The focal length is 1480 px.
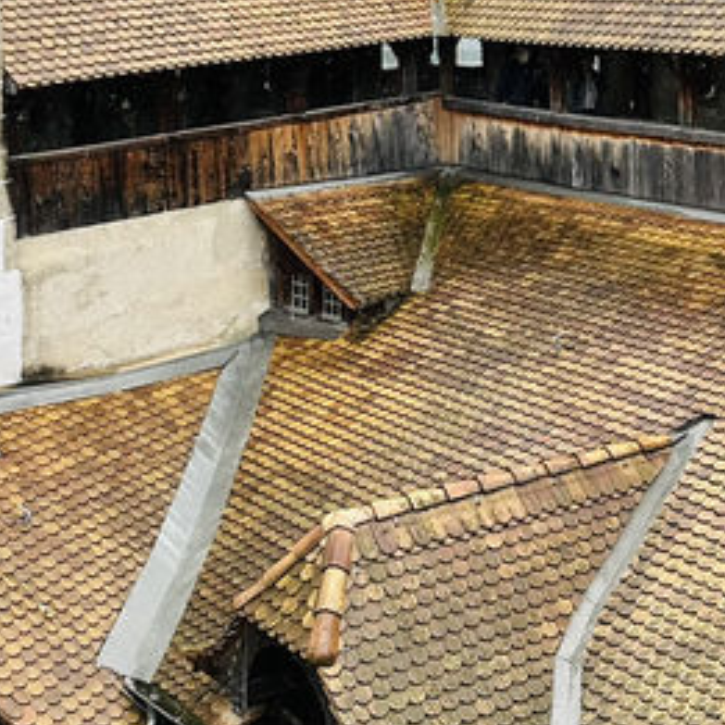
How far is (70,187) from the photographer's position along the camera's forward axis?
14.5 m

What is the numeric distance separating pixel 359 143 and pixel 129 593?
6.19 meters

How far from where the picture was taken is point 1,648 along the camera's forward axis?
12184mm

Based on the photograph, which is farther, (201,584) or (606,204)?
(606,204)

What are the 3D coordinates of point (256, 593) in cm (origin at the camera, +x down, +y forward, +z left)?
(160, 1083, 74)

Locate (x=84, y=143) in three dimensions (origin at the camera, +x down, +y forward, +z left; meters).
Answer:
(-2.17, 14.58, 2.74)

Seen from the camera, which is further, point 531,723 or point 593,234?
point 593,234

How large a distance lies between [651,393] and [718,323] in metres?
1.11

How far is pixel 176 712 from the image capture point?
11.6 m

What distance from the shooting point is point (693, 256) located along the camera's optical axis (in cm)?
1433

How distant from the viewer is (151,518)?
13.8 meters

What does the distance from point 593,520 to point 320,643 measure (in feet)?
8.52

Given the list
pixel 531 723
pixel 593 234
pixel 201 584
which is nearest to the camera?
pixel 531 723

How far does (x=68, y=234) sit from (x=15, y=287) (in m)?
0.75

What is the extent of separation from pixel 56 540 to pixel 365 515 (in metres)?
3.77

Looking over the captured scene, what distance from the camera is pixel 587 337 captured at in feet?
45.3

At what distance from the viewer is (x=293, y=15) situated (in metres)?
15.9

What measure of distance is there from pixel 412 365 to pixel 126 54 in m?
4.12

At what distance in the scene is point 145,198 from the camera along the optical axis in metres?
15.1

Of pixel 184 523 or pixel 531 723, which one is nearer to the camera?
pixel 531 723

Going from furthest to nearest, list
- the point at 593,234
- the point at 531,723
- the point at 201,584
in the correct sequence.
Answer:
the point at 593,234
the point at 201,584
the point at 531,723

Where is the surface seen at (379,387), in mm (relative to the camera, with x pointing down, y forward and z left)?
(223, 14468, -163)

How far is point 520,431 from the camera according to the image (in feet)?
42.3
